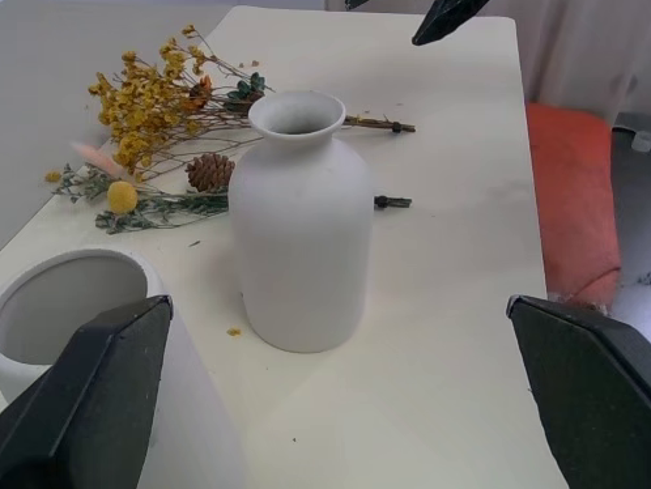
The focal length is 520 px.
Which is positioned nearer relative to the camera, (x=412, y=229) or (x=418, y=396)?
(x=418, y=396)

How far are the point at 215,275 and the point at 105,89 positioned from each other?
0.673 feet

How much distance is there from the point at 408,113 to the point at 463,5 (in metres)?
0.20

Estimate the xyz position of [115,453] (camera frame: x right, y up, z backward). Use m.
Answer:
(-0.030, -0.030, -0.069)

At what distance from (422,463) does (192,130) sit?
0.36 metres

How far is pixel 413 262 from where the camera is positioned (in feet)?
1.19

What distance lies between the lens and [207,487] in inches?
7.76

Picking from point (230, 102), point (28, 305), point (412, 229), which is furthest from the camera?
point (230, 102)

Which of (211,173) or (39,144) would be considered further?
(39,144)

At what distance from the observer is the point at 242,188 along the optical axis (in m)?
0.25

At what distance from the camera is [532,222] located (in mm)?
397

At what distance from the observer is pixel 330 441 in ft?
0.87

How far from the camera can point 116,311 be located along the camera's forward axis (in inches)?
3.38

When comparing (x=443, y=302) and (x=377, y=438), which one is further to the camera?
(x=443, y=302)

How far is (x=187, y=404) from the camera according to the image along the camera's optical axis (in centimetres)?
17.7

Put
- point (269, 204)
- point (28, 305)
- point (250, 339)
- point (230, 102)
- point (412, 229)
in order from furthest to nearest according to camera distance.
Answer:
1. point (230, 102)
2. point (412, 229)
3. point (250, 339)
4. point (269, 204)
5. point (28, 305)

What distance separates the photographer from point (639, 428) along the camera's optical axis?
6.6 centimetres

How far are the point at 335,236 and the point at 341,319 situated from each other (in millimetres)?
63

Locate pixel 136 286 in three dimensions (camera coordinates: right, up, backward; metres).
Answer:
(-0.065, -0.015, -0.173)

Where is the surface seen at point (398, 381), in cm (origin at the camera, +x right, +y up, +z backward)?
(4.1, -7.8, -29.2)

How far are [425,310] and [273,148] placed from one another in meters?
0.15

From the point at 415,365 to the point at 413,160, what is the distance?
0.715 feet

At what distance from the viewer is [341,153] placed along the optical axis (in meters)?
0.25
